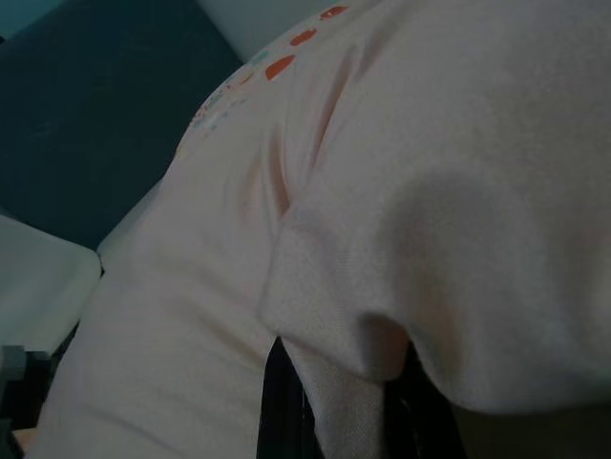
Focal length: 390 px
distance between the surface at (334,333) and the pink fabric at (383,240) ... 19 millimeters
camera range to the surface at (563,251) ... 67 millimeters
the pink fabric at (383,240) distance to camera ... 60 millimeters
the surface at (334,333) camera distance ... 68 millimeters
